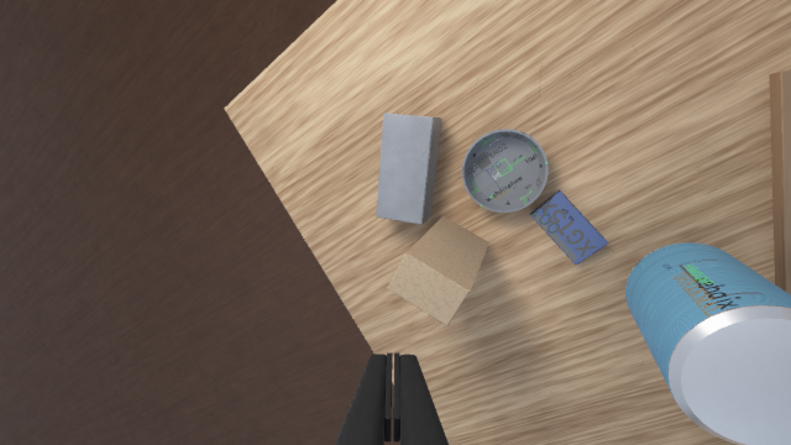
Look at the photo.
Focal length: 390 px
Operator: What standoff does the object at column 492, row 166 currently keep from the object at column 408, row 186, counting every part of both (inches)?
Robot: 0.9 in.
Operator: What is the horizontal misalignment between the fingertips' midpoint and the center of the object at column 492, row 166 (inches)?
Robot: 2.2 in.
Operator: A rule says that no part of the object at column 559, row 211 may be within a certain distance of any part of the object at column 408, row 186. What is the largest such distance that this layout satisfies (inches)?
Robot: 3.0 in.
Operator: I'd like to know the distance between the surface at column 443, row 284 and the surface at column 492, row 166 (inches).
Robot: 4.6 in.
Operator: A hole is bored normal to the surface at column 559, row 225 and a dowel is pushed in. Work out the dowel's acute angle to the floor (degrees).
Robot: 90°.
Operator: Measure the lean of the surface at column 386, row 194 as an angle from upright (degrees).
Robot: 90°.
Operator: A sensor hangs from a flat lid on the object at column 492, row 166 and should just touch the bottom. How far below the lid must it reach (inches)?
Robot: 0.6 in.
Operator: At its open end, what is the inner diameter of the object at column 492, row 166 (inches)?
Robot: 2.3 in.
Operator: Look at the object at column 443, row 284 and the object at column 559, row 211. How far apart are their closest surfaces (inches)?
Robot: 1.5 in.
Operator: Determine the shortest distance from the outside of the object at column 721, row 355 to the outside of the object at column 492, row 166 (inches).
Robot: 3.3 in.
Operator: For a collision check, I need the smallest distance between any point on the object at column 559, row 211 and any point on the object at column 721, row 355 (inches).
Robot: 1.0 in.
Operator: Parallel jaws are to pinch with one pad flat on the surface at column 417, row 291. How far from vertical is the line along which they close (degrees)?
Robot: 0°.
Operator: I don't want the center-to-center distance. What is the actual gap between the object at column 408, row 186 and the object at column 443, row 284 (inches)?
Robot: 0.3 in.
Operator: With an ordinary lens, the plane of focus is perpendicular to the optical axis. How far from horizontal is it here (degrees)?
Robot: 24°.
